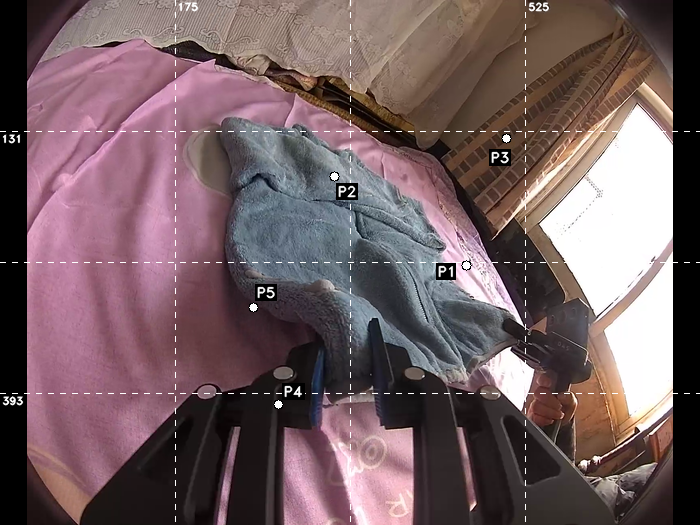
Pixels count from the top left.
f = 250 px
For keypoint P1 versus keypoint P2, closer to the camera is keypoint P2.
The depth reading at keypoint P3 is 69.0 cm.
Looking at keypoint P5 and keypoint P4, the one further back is keypoint P5.
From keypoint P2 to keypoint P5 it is 20.8 cm.
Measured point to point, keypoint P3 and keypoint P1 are 57.5 cm apart.
